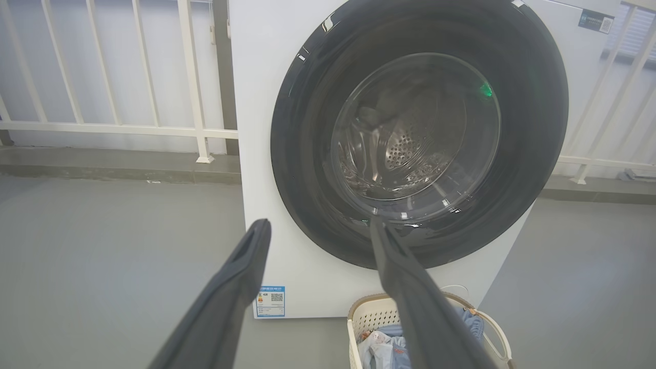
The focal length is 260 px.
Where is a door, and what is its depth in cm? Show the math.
Location: (302, 169)
Edges: (270, 134), (564, 134)
Size in the image = 564 - 270 = 294 px
True size: about 45.0 cm
Distance from the camera = focal length * true size / size in the image = 260 * 45.0 / 294 = 39.8 cm
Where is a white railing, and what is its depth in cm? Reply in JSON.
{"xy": [118, 127], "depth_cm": 105.7}
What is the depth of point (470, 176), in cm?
46.8
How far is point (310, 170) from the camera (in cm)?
41.0
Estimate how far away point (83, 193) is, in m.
1.032
